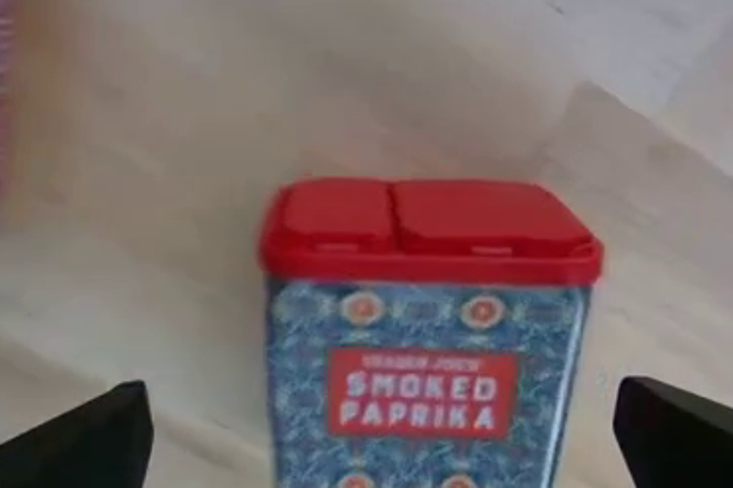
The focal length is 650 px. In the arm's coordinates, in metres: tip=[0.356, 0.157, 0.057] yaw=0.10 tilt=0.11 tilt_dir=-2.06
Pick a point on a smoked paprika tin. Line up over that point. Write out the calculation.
Smoked paprika tin: pixel (427, 368)
Spot straight below the gripper: (400, 360)
Error right in the image ≈ 0.005 m
Error up in the image ≈ -0.001 m
Image right, in the arm's axes = (cos(yaw), sin(yaw)) = (cos(0.10), sin(0.10)) = (0.995, 0.100)
Image up, in the arm's axes = (-sin(yaw), cos(yaw)) = (-0.100, 0.995)
Move = error right * image right + error up * image up = 0.005 * (0.995, 0.100) + (-0.001) * (-0.100, 0.995) = (0.005, 0.000) m
Goal = tip + move = (0.356, 0.157) + (0.005, 0.000) = (0.361, 0.157) m
Distance to move = sqrt(0.005^2 + 0.000^2) = 0.005 m
Lined up before the move (within 0.02 m)? 0.005 < 0.02, so yes
